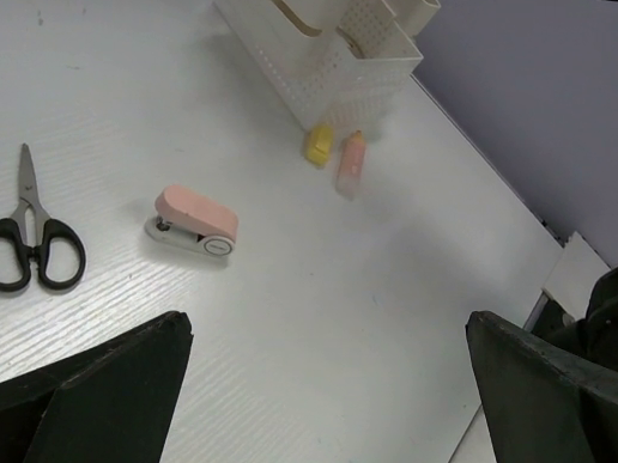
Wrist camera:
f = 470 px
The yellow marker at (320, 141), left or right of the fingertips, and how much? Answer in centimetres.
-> left: 1.9 cm
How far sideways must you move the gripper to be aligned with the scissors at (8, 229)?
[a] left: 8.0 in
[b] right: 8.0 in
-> a
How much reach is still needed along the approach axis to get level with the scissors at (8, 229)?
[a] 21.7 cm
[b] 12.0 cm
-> b
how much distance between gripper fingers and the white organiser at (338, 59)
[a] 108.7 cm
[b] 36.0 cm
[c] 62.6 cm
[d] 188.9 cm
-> b
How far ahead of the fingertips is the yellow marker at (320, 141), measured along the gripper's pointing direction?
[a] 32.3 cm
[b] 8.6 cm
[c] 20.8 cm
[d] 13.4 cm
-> a
